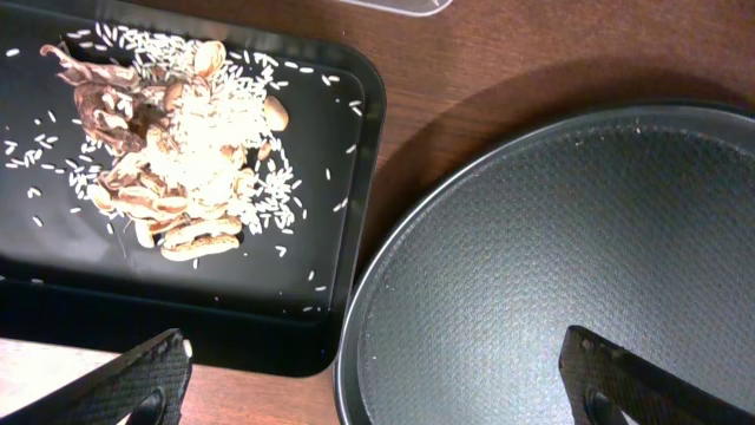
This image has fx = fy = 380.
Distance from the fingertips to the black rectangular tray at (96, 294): 24.4cm.
